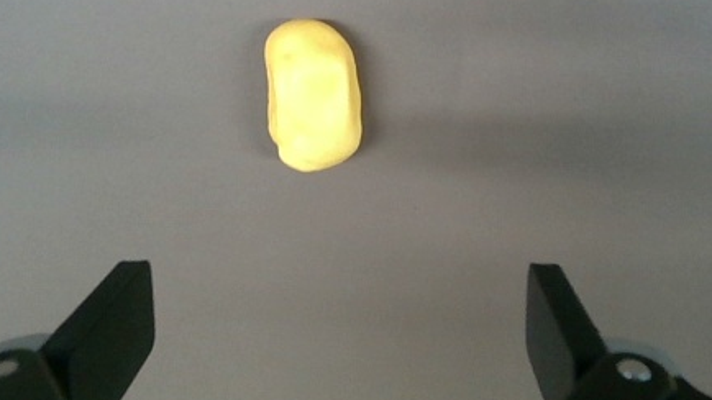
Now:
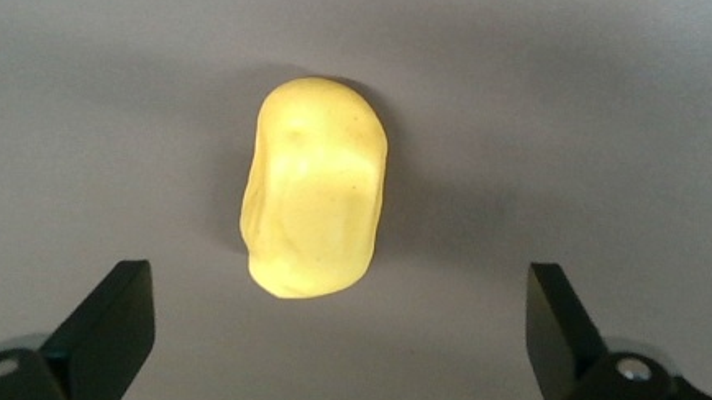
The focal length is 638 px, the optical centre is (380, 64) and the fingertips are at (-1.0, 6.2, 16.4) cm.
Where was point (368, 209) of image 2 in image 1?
[346, 94]
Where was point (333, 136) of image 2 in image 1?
[311, 50]
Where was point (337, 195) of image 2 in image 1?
[322, 88]
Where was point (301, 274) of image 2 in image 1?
[312, 148]
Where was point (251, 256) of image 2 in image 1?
[279, 146]
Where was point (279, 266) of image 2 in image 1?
[297, 145]
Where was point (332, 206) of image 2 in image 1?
[320, 95]
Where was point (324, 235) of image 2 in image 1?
[320, 117]
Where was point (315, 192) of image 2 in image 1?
[307, 88]
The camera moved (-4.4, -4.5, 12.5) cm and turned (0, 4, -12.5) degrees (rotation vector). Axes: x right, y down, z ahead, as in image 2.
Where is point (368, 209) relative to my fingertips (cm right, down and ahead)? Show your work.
Match in image 1: (346, 94)
Lens distortion: small
Without the rotation = (346, 94) rotated by (0, -4, 12.5) degrees = (296, 81)
Parallax in y = 81 − 209 = -128 px
Pixels from centre = 81 − 64 = 17 px
Depth = (focal length × move down − pixels from centre × move ahead) ÷ parallax = (638 × (-4.5) − 17 × 12.5) ÷ (-128) = (-2871 − 212.5) ÷ (-128) = -3083.5 ÷ (-128) = 24.1 cm
Right of the camera = (x − centre x) × depth ÷ focal length = (368 − 380) × 24.1 ÷ 638 = -0.5 cm
Down from the camera = (y − centre y) × depth ÷ focal length = (209 − 64) × 24.1 ÷ 638 = 5.5 cm
From the fingertips = (right, down, depth) − fingertips = (-0.5, 5.5, 24.1) − (-1.0, 6.2, 16.4) = (0.5, -0.7, 7.7) cm
If I closed now, would that point be between the fingertips? no
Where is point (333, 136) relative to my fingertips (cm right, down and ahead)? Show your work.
Match in image 1: (311, 50)
Lens distortion: small
Without the rotation = (311, 50) rotated by (0, -4, 12.5) degrees = (271, 30)
Parallax in y = 30 − 136 = -106 px
Pixels from centre = 30 − 64 = -34 px
Depth = (focal length × move down − pixels from centre × move ahead) ÷ parallax = (638 × (-4.5) − (-34) × 12.5) ÷ (-106) = (-2871 − (-425)) ÷ (-106) = -2446 ÷ (-106) = 23.1 cm
Right of the camera = (x − centre x) × depth ÷ focal length = (333 − 380) × 23.1 ÷ 638 = -1.7 cm
Down from the camera = (y − centre y) × depth ÷ focal length = (136 − 64) × 23.1 ÷ 638 = 2.6 cm
From the fingertips = (right, down, depth) − fingertips = (-1.7, 2.6, 23.1) − (-1.0, 6.2, 16.4) = (-0.7, -3.6, 6.7) cm
If I closed now, would that point be between the fingertips? no
